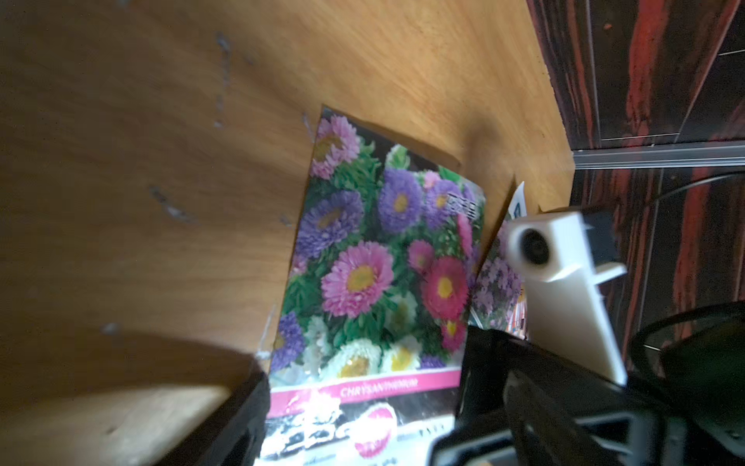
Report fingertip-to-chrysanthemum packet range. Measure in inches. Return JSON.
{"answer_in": 2.1}
